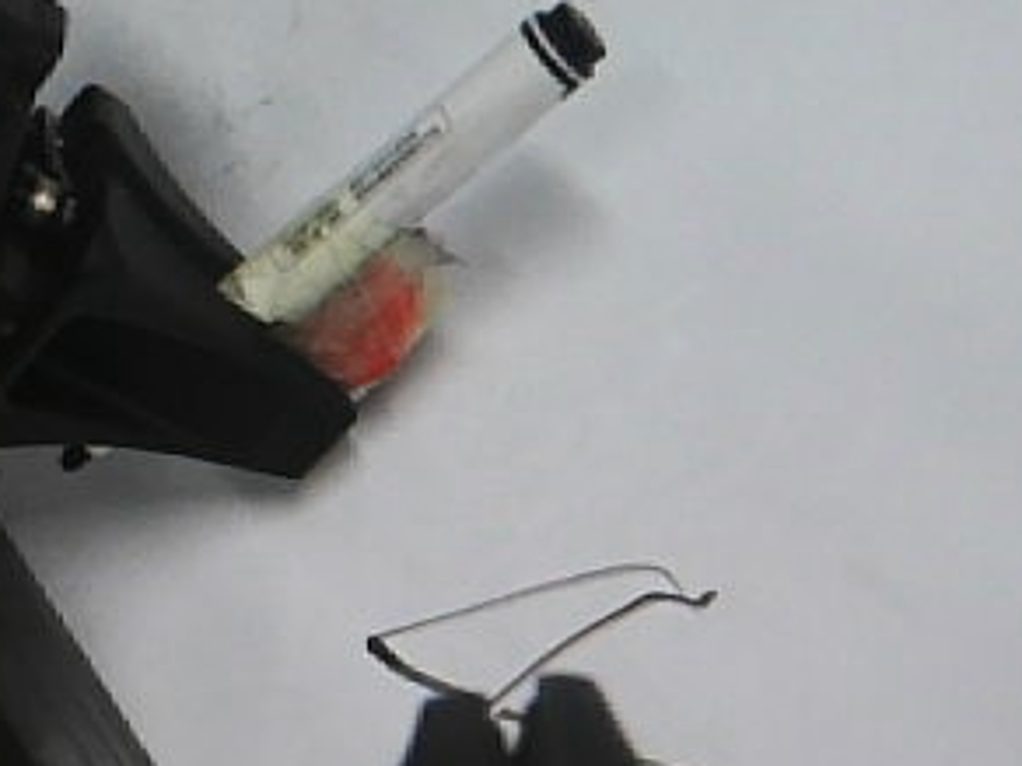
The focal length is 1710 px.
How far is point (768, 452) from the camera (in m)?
0.315
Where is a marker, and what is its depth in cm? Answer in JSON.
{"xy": [547, 61], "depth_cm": 30.8}
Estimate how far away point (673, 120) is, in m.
0.346
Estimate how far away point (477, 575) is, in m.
0.331
